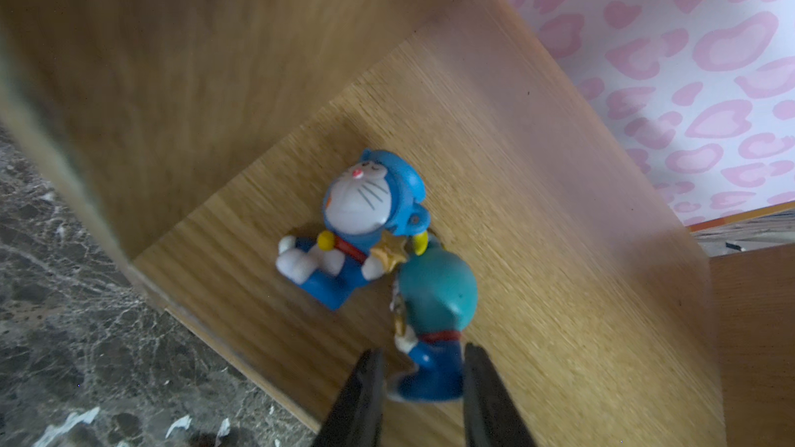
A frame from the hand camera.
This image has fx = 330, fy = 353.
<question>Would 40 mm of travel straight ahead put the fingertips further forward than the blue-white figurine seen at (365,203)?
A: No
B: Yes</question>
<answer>B</answer>
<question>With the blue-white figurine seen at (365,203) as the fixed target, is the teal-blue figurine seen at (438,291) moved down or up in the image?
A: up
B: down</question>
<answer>A</answer>
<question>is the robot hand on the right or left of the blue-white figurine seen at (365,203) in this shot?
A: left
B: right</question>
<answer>B</answer>
